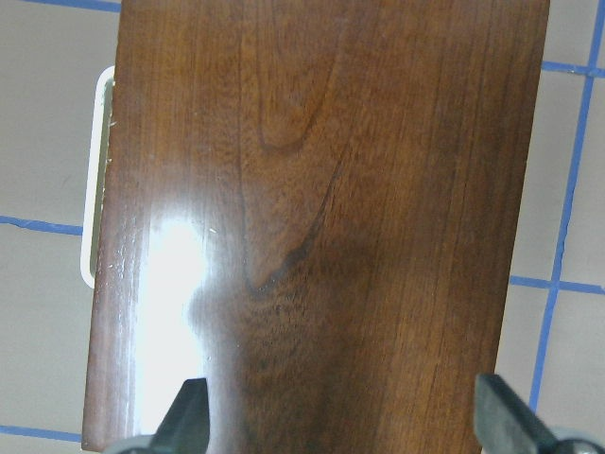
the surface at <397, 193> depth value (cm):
27.3
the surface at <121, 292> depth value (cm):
27.4
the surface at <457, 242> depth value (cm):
27.6
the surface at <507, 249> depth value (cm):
27.6
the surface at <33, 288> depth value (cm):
48.8
